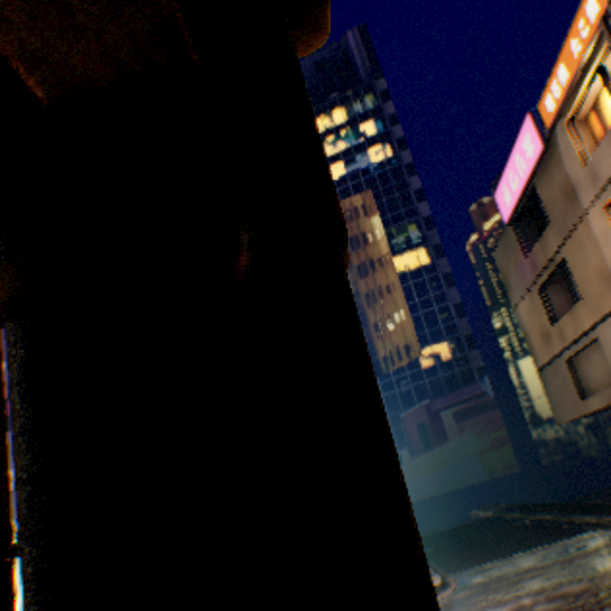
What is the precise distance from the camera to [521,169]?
2192cm

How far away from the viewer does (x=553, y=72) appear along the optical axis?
57.5 ft

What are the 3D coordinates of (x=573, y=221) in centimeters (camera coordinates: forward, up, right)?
(1931, 280, 881)

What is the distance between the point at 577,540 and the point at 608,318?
6697 mm

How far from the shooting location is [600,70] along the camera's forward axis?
15502 mm

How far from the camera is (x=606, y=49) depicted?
14.9 m

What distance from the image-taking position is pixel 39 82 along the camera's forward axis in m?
5.50

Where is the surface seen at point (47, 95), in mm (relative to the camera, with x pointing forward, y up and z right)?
(5672, 1904, -2277)

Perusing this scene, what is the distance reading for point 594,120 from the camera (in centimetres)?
1734

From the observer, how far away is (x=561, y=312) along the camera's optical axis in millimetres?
24028

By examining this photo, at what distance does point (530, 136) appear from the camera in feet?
66.5

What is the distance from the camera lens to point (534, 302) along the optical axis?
2500cm

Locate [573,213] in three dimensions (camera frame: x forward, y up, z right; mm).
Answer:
(19163, 3029, 8750)
